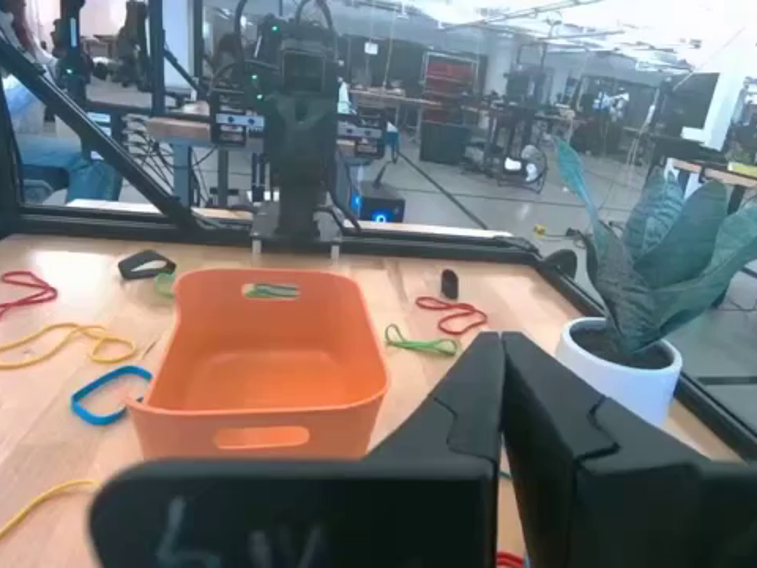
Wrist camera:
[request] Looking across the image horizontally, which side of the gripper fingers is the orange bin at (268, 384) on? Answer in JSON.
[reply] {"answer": "left"}
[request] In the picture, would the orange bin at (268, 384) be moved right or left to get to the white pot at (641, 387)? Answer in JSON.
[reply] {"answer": "right"}
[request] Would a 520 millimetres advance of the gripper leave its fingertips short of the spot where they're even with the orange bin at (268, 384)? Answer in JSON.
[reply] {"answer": false}
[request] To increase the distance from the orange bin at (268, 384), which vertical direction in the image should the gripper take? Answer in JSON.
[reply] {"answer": "up"}
